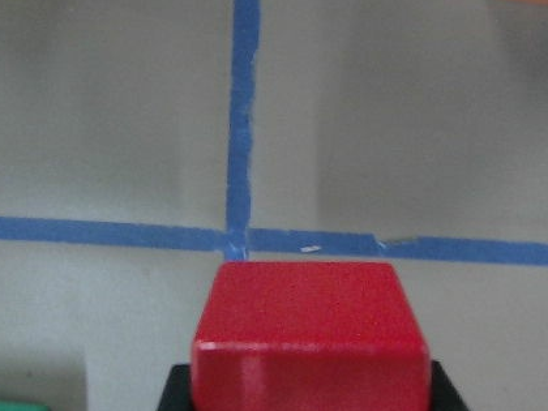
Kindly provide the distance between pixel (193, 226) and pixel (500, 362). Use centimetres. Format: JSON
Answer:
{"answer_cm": 13.8}
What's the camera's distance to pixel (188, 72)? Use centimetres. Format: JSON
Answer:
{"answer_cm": 22.4}
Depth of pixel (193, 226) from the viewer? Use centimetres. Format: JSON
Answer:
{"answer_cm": 24.2}
